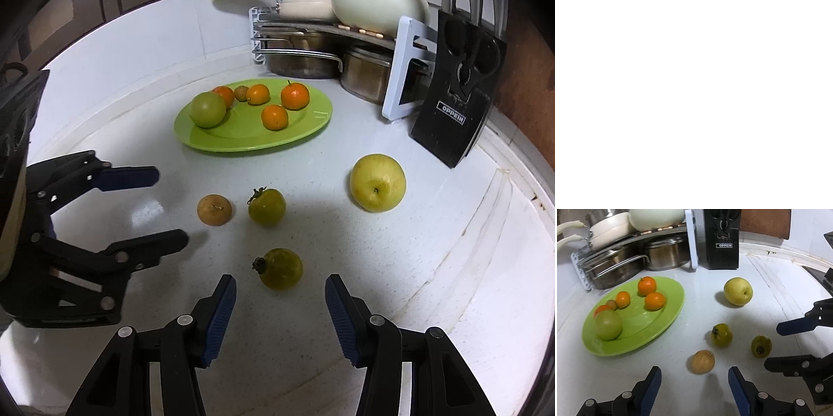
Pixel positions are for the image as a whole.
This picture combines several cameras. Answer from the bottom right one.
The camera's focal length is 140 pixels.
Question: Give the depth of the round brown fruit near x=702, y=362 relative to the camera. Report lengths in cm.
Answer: 14.0

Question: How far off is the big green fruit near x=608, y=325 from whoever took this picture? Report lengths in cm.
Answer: 17.3

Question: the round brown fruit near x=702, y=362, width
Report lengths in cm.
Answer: 2.9

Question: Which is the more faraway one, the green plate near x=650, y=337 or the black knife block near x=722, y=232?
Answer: black knife block

